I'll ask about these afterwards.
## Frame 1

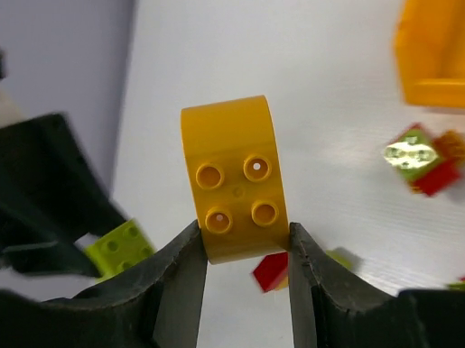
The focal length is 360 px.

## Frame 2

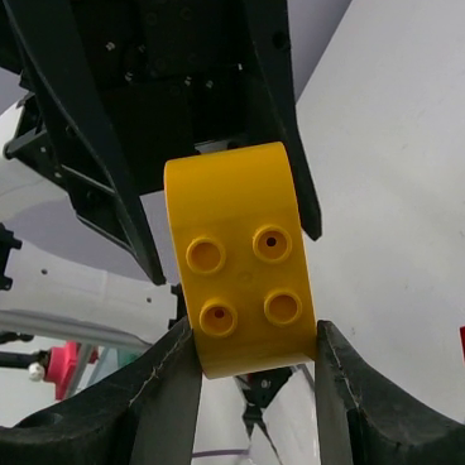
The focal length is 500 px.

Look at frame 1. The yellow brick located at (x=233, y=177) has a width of 1.3 inches.
